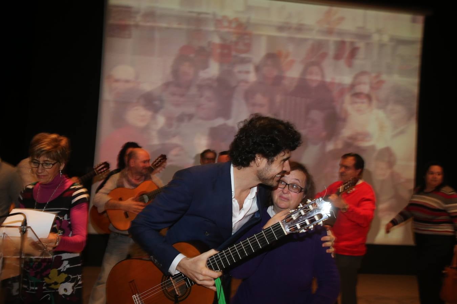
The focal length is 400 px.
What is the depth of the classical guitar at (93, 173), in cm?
481.6
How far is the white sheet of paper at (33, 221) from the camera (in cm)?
218.6
